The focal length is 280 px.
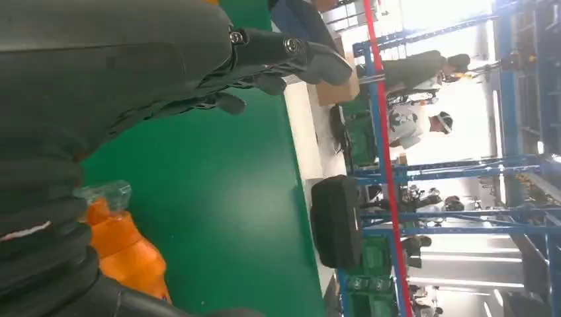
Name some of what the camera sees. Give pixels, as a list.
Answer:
- clear cap (118, 193)

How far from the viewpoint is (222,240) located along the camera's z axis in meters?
0.406

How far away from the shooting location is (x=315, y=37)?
80.5 cm
